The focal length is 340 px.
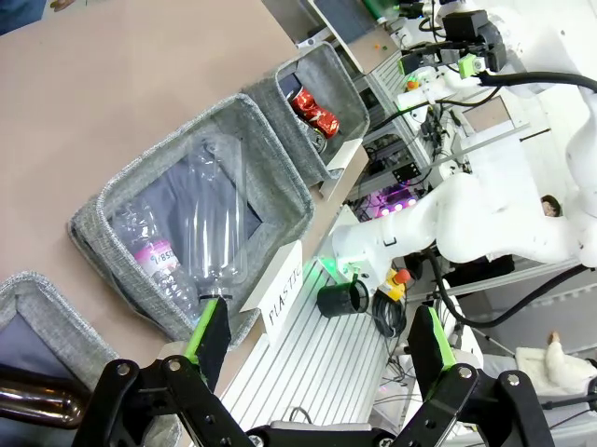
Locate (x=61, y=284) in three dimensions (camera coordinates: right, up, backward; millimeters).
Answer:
(-266, -63, -311)

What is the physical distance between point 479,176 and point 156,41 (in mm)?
1793

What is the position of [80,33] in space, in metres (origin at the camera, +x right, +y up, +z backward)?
(-0.338, 0.303, -0.382)

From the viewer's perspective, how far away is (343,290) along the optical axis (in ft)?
2.581

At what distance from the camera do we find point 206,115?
1.272 ft

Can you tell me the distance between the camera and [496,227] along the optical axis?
1.965 feet

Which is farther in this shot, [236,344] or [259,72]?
[259,72]

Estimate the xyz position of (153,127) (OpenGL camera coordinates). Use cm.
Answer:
(-21.4, 15.0, -45.3)

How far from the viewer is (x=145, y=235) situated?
39.7 cm

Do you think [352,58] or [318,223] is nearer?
[318,223]

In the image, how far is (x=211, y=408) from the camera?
8.1 cm

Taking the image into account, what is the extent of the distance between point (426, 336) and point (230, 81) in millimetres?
598

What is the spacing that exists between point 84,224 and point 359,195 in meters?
1.958

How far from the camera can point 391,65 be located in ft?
5.757

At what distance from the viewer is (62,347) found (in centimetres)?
27.5

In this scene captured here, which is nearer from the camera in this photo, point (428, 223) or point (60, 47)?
point (60, 47)

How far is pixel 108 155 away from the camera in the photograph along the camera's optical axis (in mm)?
391

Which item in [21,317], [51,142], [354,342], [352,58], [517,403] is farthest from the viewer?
[352,58]

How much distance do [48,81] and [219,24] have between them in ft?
1.318

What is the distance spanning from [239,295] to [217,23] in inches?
21.88

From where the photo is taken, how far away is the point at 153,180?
16.43 inches

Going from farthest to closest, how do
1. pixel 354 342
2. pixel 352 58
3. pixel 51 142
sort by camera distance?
pixel 352 58 > pixel 354 342 > pixel 51 142

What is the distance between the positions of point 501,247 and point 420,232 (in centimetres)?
18.9
